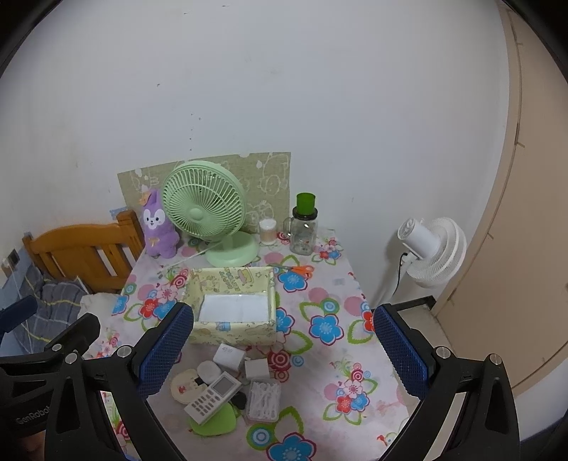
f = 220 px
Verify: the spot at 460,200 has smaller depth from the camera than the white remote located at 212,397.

nope

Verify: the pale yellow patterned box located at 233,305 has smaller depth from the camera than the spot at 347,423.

nope

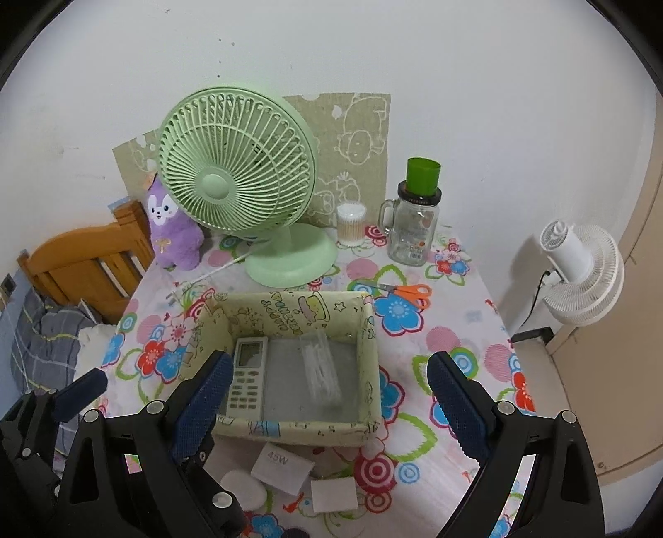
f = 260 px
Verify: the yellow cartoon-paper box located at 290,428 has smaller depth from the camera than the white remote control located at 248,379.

yep

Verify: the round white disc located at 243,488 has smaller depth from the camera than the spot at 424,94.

yep

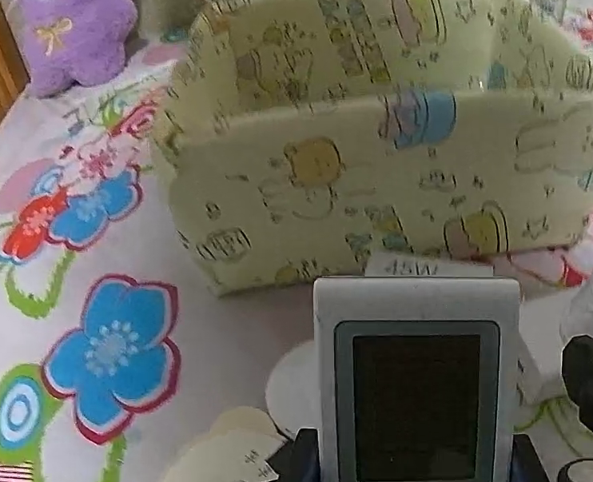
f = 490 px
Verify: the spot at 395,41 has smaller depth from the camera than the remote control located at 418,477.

nope

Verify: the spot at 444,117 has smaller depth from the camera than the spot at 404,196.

yep

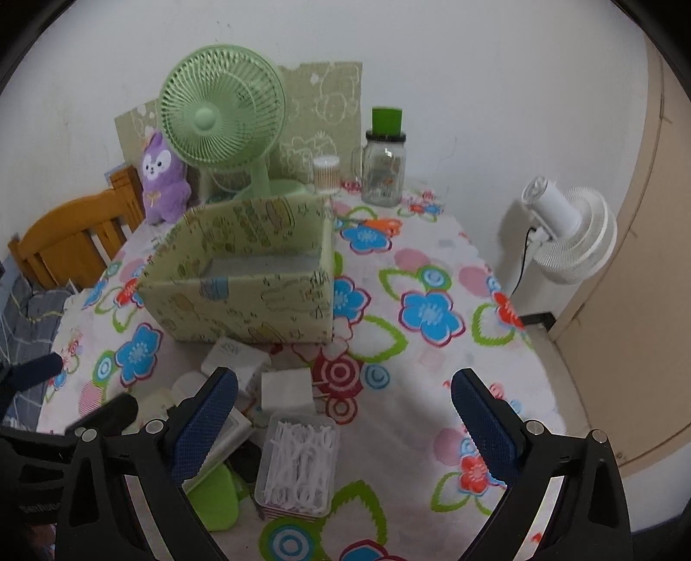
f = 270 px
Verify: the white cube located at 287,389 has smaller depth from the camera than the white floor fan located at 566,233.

yep

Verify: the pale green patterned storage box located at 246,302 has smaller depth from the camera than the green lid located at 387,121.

yep

